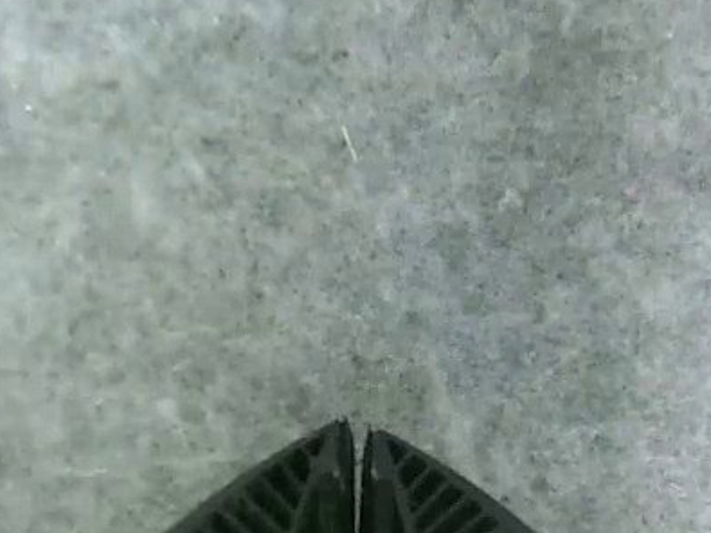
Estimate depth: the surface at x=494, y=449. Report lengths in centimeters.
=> It's roughly 13.2 centimeters from the lens.
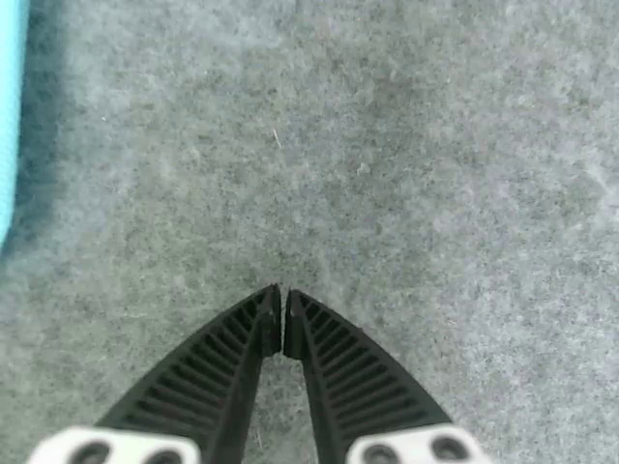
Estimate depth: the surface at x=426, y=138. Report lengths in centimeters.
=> It's roughly 14.3 centimeters from the lens.
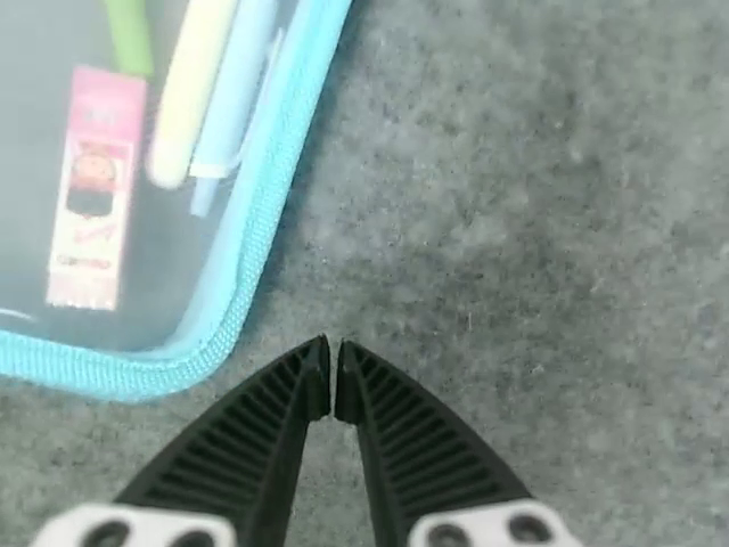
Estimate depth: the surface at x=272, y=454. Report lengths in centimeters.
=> It's roughly 9.0 centimeters from the lens.
